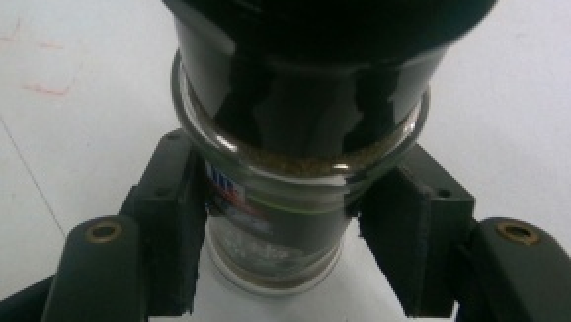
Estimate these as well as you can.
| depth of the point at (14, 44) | 17 centimeters. |
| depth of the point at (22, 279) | 12 centimeters. |
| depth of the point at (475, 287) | 7 centimeters. |
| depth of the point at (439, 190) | 8 centimeters. |
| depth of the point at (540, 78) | 18 centimeters. |
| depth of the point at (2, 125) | 15 centimeters. |
